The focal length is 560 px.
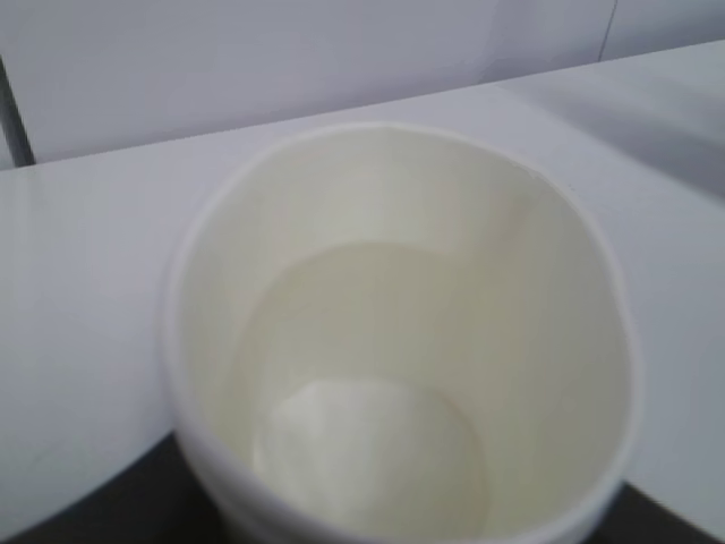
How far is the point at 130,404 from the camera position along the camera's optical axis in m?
0.157

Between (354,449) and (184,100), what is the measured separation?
0.204 meters

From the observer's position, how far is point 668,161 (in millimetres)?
295

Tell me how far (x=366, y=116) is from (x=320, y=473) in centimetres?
22.3

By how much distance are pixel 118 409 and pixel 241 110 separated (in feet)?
0.613

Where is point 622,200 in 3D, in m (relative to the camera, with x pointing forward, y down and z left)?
(0.261, -0.025, -0.121)

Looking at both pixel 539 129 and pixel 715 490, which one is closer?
pixel 715 490

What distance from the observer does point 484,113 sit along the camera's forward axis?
33.0 centimetres

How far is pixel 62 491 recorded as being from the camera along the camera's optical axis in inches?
5.37

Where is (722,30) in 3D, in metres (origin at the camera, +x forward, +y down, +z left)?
(0.501, -0.200, -0.321)

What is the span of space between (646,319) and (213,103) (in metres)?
0.223

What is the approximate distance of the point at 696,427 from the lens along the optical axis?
162mm

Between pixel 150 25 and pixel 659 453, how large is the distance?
0.839ft

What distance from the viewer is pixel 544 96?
357 mm

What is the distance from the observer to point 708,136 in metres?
0.323

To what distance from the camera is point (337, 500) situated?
13.8 centimetres

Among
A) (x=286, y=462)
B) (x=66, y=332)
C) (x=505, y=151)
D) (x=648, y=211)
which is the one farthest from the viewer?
(x=505, y=151)

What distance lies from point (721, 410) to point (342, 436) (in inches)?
4.46

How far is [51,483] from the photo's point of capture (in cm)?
13.8

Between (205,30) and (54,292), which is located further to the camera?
(205,30)

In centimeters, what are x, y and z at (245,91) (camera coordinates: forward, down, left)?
(29.4, -8.5, 6.2)

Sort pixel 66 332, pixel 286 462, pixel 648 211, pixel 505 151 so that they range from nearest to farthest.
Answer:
pixel 286 462 < pixel 66 332 < pixel 648 211 < pixel 505 151

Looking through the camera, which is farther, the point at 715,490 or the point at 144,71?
the point at 144,71
